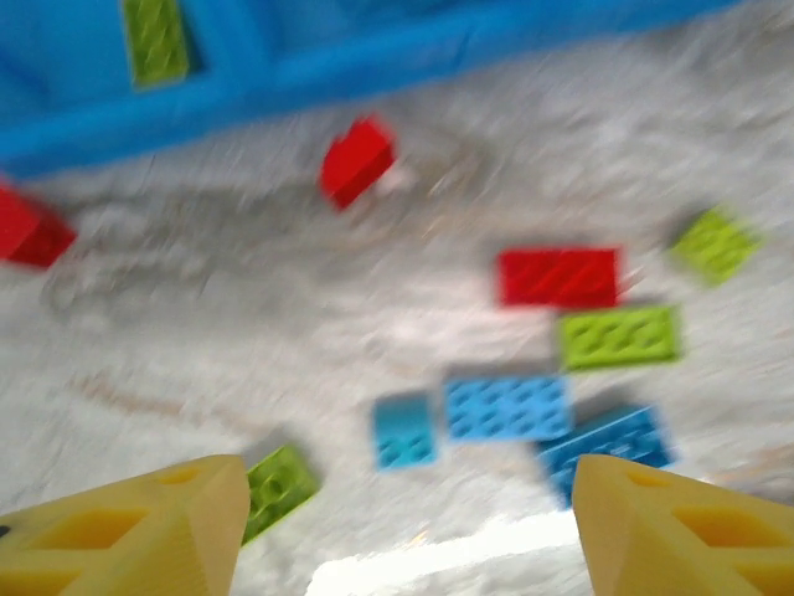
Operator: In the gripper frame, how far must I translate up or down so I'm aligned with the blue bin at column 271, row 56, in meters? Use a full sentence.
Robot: In the wrist camera image, the vertical offset of the blue bin from the gripper's pointing line is 0.077 m up.
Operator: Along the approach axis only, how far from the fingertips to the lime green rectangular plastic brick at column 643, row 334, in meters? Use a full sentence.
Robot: The along-axis distance from the fingertips to the lime green rectangular plastic brick at column 643, row 334 works out to 0.162 m.
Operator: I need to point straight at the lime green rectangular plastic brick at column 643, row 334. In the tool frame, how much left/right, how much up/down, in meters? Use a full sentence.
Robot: The sideways and vertical offset from the gripper's axis to the lime green rectangular plastic brick at column 643, row 334 is 0.127 m to the right and 0.059 m down.
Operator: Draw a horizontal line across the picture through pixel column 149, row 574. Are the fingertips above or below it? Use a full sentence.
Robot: The fingertips appear above pixel column 149, row 574 in the picture.
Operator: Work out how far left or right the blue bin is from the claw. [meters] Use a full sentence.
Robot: The left/right displacement of the blue bin relative to the tool tip is 0.069 m to the left.
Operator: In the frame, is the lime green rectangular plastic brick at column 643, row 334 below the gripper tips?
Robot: No.
